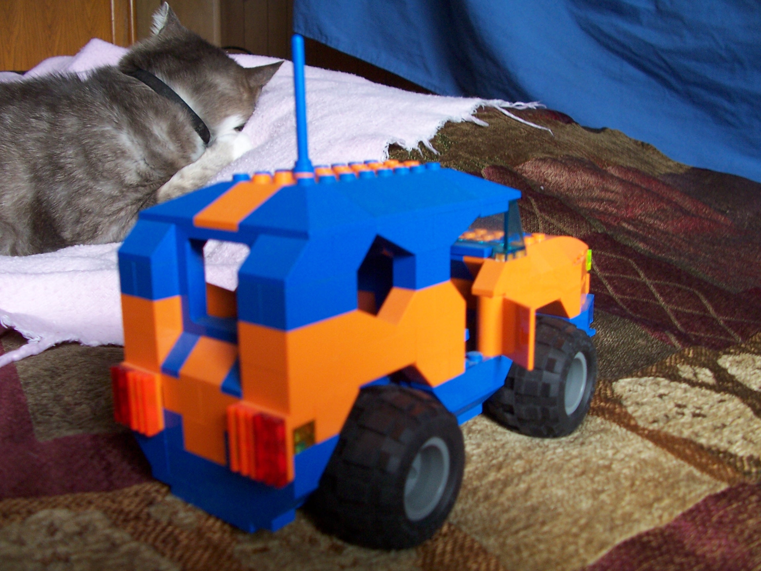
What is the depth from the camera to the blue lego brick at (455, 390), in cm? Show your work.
Edge pixels: (413, 387), (508, 358)
True size parallel to the image plane ~ 3.1 cm
Size in the image = sqrt((508 - 413)**2 + (387 - 358)**2) = 99 px
Focal length ~ 770 px
Depth = focal length * true size / size in the image = 770 * 3.1 / 99 = 24.1 cm
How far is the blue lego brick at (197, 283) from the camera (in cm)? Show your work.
Edge pixels: (179, 230), (235, 342)
True size parallel to the image plane ~ 3.2 cm
Size in the image = sqrt((235 - 179)**2 + (342 - 230)**2) = 125 px
Depth = focal length * true size / size in the image = 770 * 3.2 / 125 = 19.7 cm
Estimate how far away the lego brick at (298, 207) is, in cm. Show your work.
Edge pixels: (221, 200), (365, 207)
True size parallel to the image plane ~ 3.5 cm
Size in the image = sqrt((365 - 221)**2 + (207 - 200)**2) = 144 px
Depth = focal length * true size / size in the image = 770 * 3.5 / 144 = 18.7 cm
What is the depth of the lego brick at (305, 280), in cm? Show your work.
Edge pixels: (238, 280), (357, 280)
True size parallel to the image plane ~ 2.8 cm
Size in the image = 357 - 238 = 119 px
Depth = focal length * true size / size in the image = 770 * 2.8 / 119 = 18.1 cm
